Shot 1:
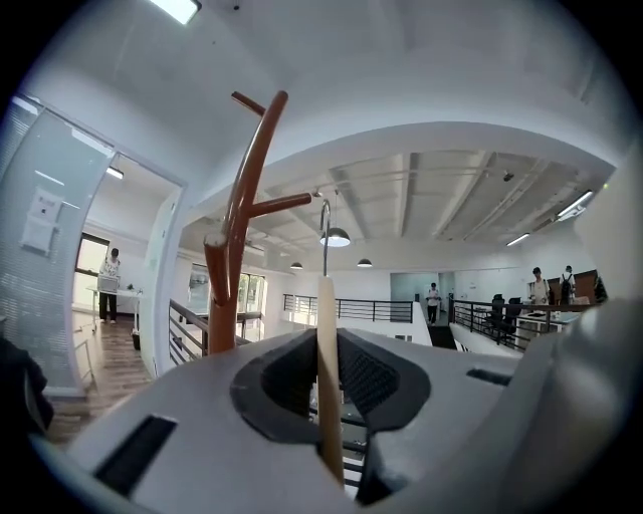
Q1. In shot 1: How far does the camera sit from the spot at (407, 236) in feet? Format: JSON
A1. {"result_ft": 19.0}

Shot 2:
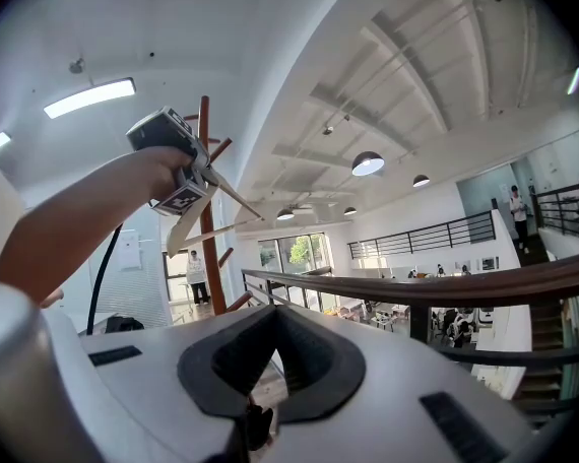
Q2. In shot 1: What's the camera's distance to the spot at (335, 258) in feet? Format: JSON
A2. {"result_ft": 22.1}

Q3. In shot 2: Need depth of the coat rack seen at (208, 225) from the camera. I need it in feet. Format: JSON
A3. {"result_ft": 1.1}

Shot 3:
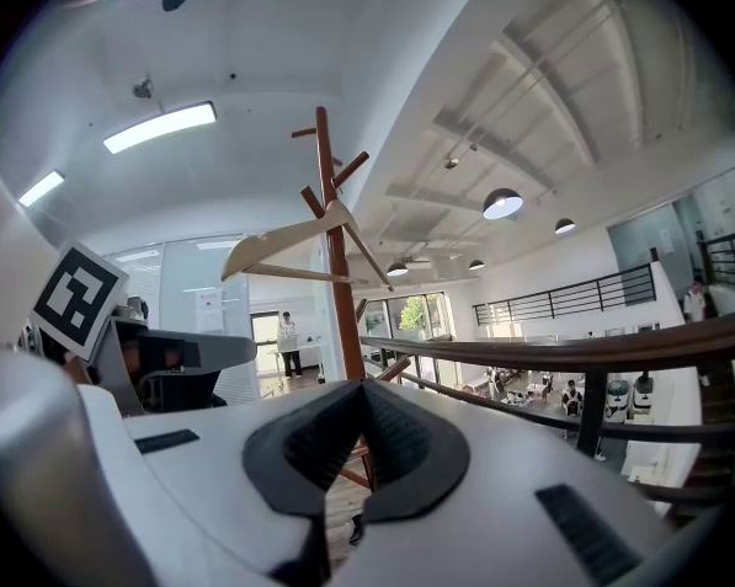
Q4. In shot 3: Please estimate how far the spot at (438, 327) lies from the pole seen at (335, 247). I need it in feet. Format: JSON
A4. {"result_ft": 23.6}

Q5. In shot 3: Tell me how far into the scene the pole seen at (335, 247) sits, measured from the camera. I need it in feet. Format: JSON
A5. {"result_ft": 1.1}

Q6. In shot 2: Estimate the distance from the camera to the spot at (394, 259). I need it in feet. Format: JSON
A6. {"result_ft": 18.1}

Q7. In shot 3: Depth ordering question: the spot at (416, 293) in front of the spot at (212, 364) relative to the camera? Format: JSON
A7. {"result": false}

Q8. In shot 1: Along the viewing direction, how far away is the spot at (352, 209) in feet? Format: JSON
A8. {"result_ft": 14.0}

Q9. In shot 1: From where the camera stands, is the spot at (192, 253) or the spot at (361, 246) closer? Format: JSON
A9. {"result": "spot at (192, 253)"}

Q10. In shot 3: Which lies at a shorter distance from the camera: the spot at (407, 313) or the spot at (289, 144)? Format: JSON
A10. {"result": "spot at (289, 144)"}

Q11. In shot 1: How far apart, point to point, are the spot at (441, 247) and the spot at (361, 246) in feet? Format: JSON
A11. {"result_ft": 11.0}

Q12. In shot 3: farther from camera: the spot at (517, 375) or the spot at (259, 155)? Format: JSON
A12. {"result": "spot at (517, 375)"}

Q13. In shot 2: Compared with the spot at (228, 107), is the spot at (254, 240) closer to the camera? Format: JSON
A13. {"result": false}

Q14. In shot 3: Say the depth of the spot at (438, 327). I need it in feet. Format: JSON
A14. {"result_ft": 22.3}

